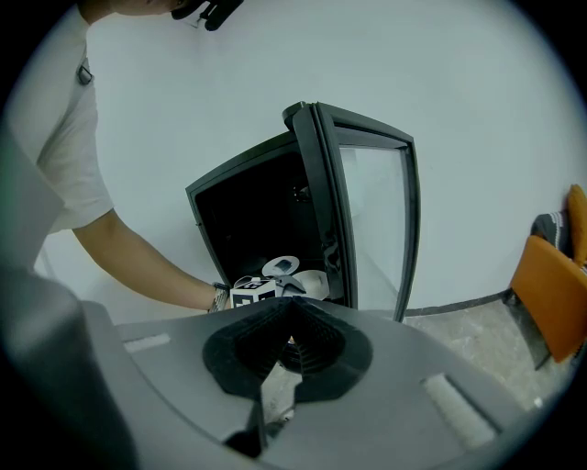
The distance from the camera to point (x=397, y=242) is 37.6 cm.
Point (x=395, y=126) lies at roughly 40.7 cm from the camera.
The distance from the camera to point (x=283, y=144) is 18.8 cm.
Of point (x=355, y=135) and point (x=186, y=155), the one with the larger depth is point (x=186, y=155).
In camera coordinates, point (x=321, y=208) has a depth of 15.5 cm.
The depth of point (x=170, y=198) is 49.0 cm.
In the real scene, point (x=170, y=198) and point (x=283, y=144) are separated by 61.7 cm, point to point.
